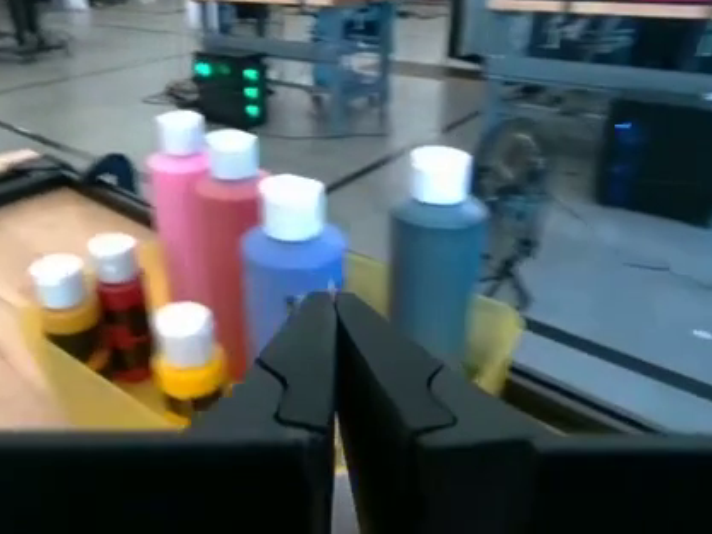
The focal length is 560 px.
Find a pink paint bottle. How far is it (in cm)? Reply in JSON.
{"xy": [178, 161], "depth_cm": 35.3}
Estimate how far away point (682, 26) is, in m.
2.33
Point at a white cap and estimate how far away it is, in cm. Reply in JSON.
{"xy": [292, 193], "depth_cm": 24.6}
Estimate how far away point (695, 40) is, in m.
2.30
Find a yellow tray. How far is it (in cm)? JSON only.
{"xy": [106, 405], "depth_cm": 28.9}
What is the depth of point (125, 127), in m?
3.79
